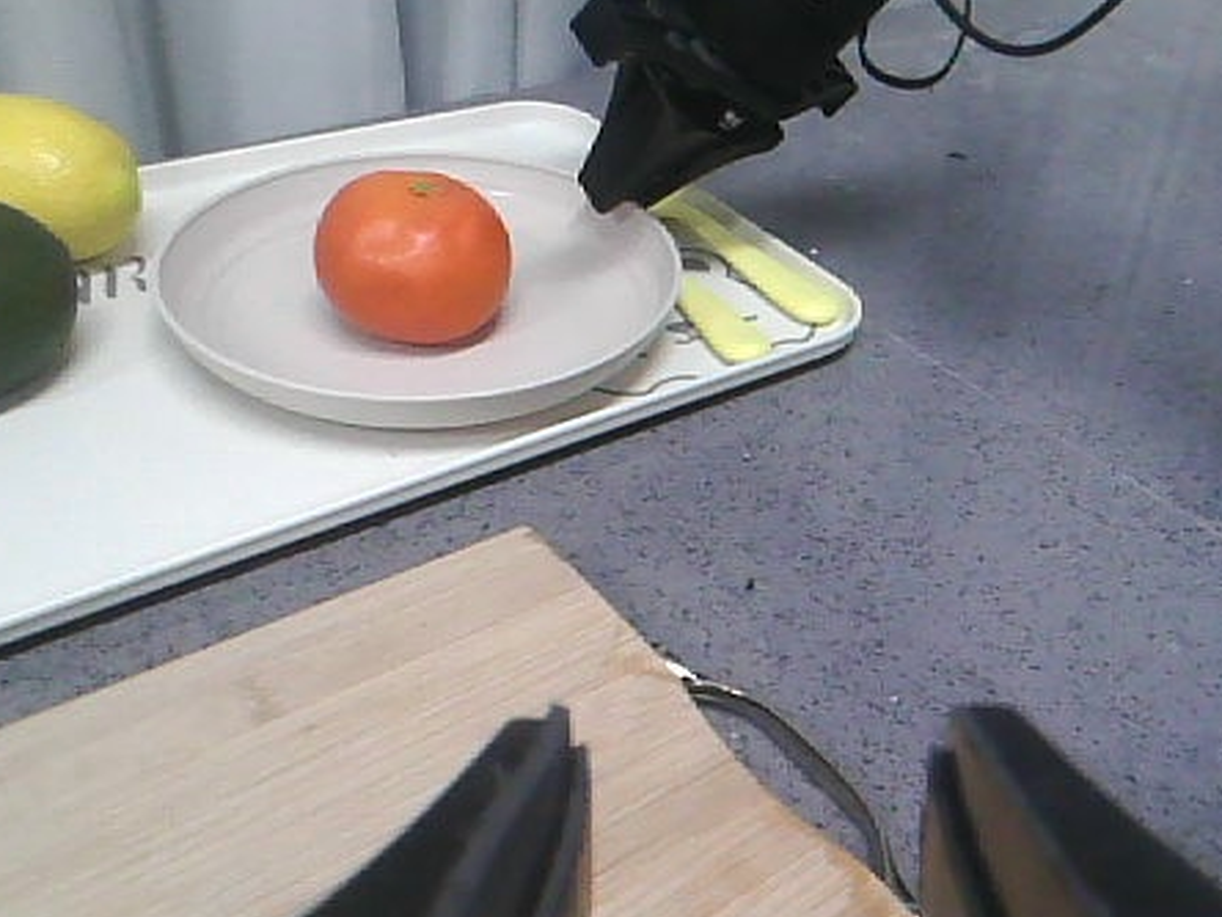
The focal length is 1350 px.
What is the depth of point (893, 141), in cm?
74.3
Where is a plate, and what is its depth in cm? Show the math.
Position in the image: (240, 296)
Endpoints: (152, 291), (675, 291)
Size in pixels = 675 - 152 = 523 px
Physical size: about 19.2 cm
Depth = focal length * physical size / size in pixels = 1350 * 19.2 / 523 = 49.6 cm
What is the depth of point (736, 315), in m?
0.558
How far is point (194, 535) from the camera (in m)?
0.425
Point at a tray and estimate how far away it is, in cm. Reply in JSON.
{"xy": [136, 475], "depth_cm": 44.8}
